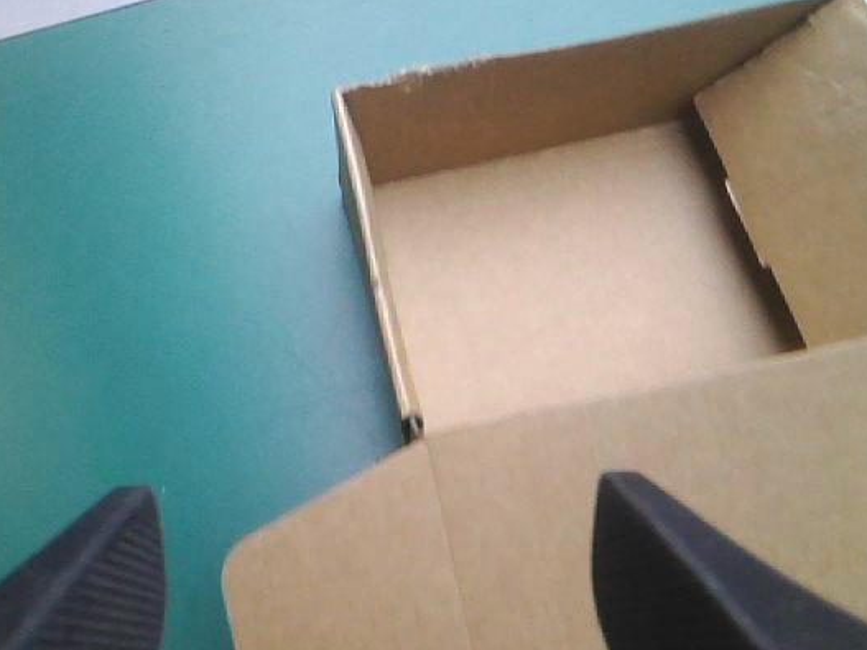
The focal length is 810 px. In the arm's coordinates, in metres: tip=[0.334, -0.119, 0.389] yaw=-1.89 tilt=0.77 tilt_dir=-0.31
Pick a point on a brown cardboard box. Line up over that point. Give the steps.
Brown cardboard box: pixel (584, 318)
Where the gripper would land: (383, 631)
Gap right in the picture ≈ 0.119 m
Gap up in the picture ≈ 0.165 m
Picture right, in the arm's axes = (cos(yaw), sin(yaw)) = (cos(-1.89), sin(-1.89)) = (-0.314, -0.949)
Picture up, in the arm's axes = (-sin(yaw), cos(yaw)) = (0.949, -0.314)
Move = gap right × picture right + gap up × picture up = 0.119 × (-0.314, -0.949) + 0.165 × (0.949, -0.314) = (0.119, -0.165) m
New position = tip + move = (0.334, -0.119) + (0.119, -0.165) = (0.453, -0.284) m
Length of the move = √(0.119² + (-0.165)²) = 0.203 m
Lined up to begin with (within 0.02 m)? 0.203 ≥ 0.02, so no
